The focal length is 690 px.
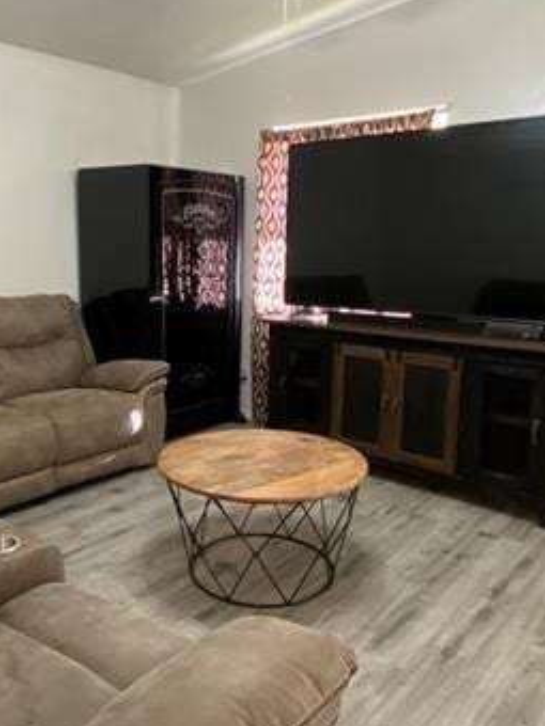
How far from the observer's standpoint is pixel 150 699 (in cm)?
105

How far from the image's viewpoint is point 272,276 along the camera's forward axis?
4628mm

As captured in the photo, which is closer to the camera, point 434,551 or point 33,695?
point 33,695

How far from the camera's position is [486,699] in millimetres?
2051

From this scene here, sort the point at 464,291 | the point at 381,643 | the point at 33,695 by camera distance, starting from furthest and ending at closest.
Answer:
the point at 464,291, the point at 381,643, the point at 33,695

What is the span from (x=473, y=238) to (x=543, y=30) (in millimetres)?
1087

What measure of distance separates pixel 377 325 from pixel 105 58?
2392mm

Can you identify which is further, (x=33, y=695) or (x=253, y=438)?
(x=253, y=438)

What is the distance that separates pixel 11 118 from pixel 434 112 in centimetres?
242

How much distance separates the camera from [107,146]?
454 cm

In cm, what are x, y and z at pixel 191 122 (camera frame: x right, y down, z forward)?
(-61, -174, 497)

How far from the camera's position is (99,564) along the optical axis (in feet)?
8.93

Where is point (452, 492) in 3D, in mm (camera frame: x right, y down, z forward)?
(906, 667, 3626)

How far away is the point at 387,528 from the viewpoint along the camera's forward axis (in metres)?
3.18

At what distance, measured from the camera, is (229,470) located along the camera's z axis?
2.46m

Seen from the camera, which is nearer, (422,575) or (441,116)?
(422,575)

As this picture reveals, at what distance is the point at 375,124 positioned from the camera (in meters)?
4.12

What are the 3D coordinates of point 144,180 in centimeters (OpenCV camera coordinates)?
(-75, -105, 391)

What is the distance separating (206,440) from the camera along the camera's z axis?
2.78m

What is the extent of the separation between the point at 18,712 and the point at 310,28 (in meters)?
4.02

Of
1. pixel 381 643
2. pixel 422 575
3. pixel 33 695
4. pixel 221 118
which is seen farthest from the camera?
pixel 221 118

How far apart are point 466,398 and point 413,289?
0.68 metres

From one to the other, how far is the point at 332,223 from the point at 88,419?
5.84ft
